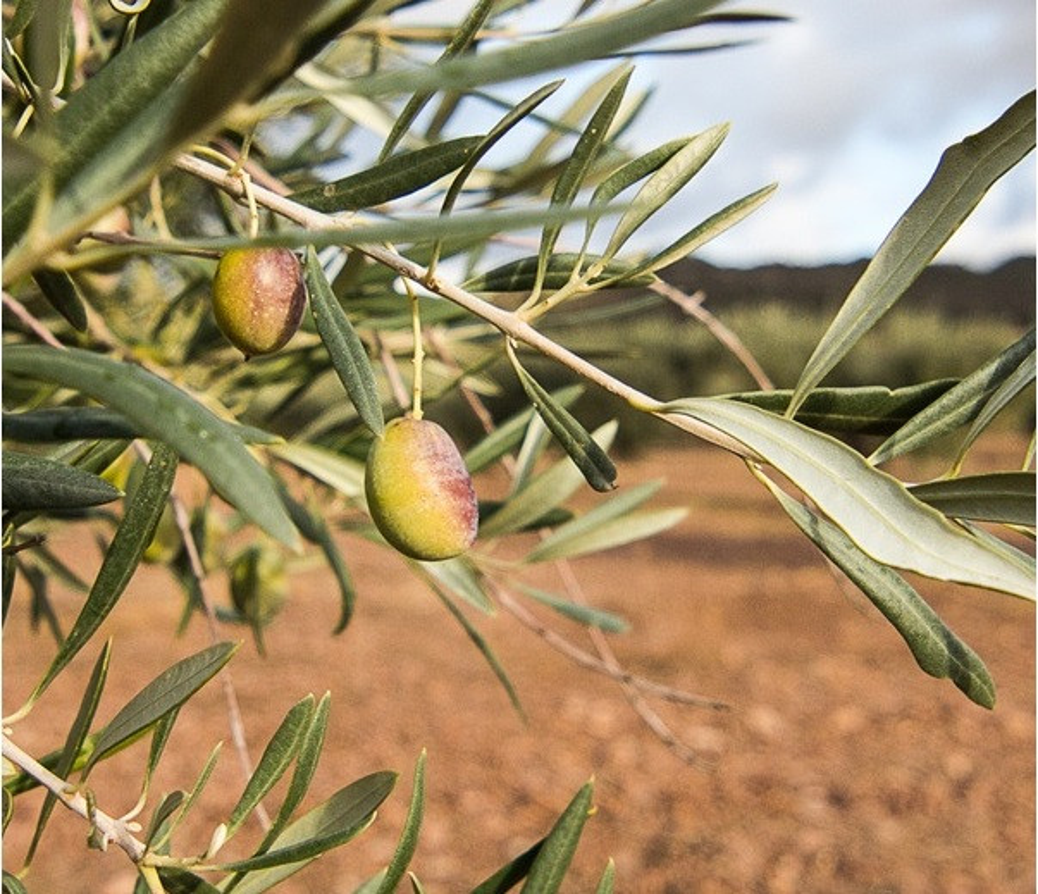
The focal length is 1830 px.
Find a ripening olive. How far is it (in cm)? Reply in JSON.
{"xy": [420, 491], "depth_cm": 28.4}
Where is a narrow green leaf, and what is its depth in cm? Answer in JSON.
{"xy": [162, 424], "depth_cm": 21.5}
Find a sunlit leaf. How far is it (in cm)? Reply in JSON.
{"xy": [117, 558], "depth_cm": 28.8}
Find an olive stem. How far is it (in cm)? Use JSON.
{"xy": [465, 300], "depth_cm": 27.8}
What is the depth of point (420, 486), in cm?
28.4
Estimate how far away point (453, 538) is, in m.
0.287
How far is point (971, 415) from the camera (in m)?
0.286
